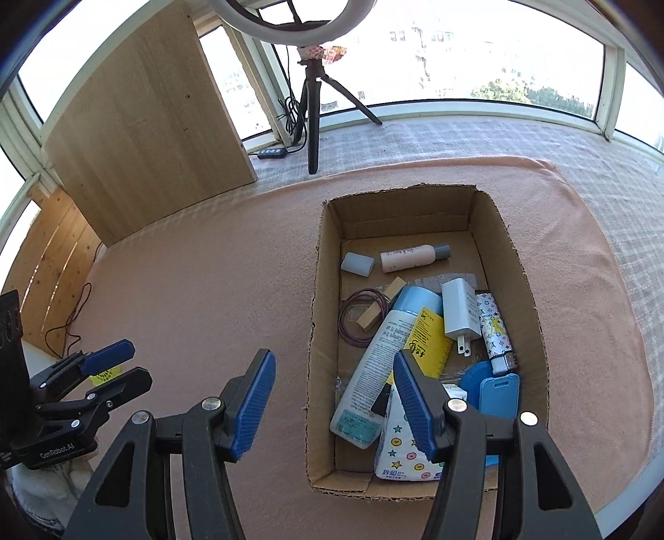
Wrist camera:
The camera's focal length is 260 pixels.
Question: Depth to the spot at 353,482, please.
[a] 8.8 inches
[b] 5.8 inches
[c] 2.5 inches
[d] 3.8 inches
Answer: b

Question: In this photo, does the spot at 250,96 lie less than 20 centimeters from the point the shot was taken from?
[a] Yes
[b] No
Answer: b

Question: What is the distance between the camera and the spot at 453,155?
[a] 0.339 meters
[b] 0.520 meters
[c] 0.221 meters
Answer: a

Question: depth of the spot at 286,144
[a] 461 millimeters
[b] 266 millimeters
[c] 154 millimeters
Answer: a

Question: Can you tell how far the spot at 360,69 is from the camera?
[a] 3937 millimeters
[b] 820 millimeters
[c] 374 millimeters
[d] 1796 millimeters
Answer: c

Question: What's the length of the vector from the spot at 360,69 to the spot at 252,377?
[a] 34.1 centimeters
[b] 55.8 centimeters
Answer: b

